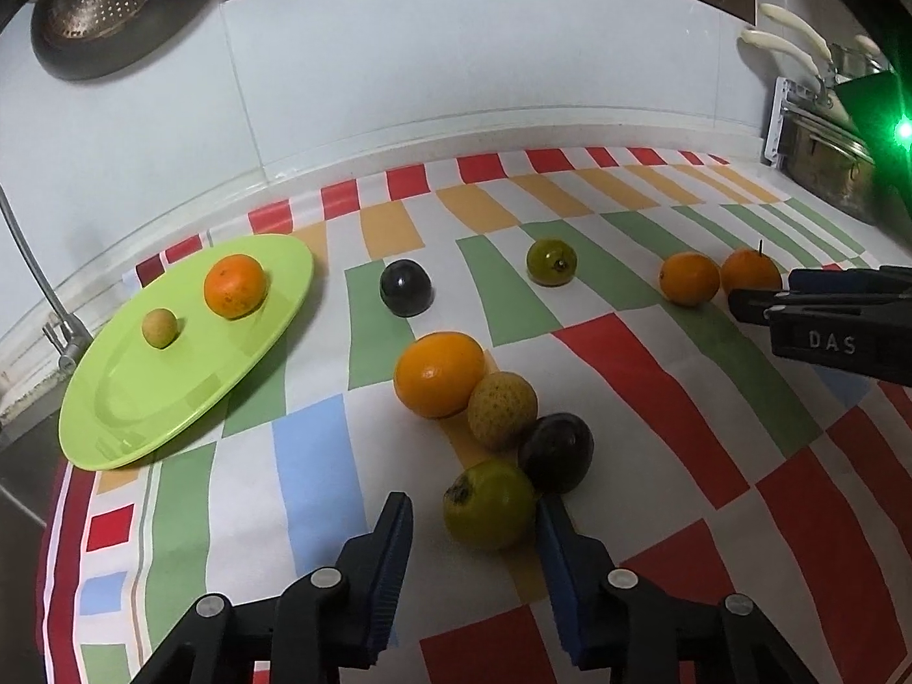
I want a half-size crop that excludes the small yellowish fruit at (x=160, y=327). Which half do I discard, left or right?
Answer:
left
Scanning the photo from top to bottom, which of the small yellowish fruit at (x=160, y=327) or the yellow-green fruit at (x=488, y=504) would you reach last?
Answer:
the yellow-green fruit
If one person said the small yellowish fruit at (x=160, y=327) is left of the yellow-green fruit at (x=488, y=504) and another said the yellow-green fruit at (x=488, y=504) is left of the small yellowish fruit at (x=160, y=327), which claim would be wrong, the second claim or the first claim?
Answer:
the second claim
